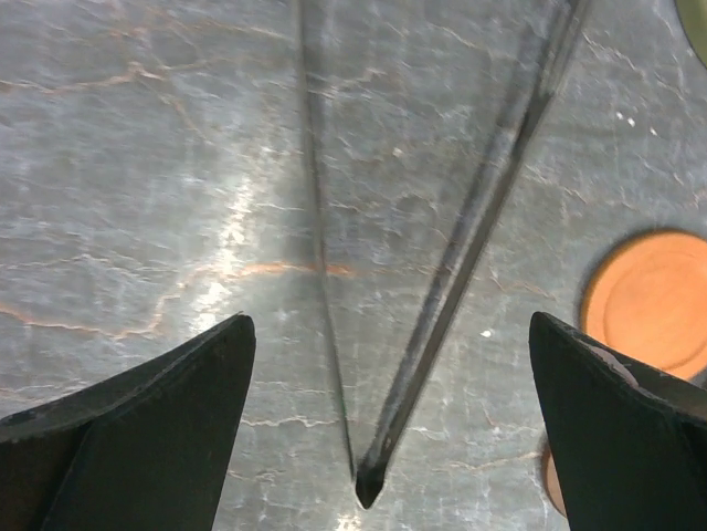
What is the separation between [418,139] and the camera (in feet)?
0.757

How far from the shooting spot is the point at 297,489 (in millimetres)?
267

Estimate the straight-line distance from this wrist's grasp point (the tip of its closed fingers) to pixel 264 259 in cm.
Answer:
10.9

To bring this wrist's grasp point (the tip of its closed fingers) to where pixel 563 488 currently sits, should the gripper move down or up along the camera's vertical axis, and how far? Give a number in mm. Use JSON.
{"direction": "down", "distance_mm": 37}

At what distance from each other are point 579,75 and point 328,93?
124 millimetres

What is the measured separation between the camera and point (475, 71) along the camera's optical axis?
0.225 meters

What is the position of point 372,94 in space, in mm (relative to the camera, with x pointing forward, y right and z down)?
(226, 10, -81)

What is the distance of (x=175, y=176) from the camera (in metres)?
0.231

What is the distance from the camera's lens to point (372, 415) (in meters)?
0.259

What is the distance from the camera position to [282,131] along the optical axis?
0.228m

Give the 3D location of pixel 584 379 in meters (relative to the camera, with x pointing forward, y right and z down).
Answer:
(0.100, 0.051, 0.025)

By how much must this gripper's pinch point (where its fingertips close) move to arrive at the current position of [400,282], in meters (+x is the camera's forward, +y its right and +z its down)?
(0.096, 0.013, -0.010)

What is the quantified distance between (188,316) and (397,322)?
10.5 cm

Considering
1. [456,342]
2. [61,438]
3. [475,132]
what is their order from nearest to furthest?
[61,438] < [475,132] < [456,342]

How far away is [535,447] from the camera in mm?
267

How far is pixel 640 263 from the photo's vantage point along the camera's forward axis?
240 millimetres

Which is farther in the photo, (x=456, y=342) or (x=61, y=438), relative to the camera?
(x=456, y=342)

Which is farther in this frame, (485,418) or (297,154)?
(485,418)

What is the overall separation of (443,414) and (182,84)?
211mm

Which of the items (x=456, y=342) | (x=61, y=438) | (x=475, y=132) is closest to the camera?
(x=61, y=438)

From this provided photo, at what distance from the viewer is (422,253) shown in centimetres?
24.2

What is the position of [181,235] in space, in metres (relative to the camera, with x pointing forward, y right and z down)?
(0.237, -0.082, -0.015)

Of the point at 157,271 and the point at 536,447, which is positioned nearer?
the point at 157,271

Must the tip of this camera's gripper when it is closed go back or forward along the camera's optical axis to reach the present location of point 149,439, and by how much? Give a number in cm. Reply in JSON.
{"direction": "back", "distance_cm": 5.9}

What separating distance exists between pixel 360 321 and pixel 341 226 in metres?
0.050

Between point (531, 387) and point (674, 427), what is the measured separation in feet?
0.666

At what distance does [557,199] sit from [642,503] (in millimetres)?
186
